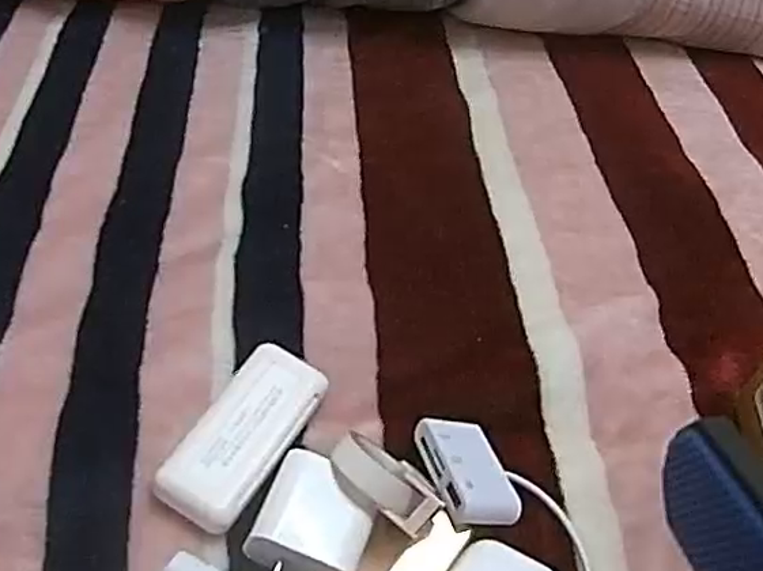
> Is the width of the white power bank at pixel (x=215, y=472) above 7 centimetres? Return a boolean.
false
